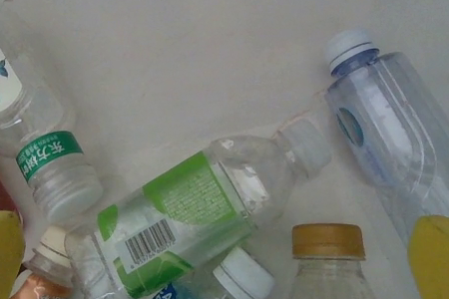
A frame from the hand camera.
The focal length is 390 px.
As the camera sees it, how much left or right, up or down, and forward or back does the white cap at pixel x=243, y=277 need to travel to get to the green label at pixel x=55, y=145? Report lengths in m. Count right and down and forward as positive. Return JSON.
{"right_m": -0.117, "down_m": -0.065, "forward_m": 0.043}
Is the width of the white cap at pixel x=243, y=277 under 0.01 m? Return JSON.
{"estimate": false}
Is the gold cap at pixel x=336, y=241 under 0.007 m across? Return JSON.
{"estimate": false}
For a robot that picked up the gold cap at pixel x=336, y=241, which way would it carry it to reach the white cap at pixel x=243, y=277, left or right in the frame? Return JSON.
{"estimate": "left"}
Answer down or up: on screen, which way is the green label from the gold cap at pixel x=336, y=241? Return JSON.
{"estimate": "up"}
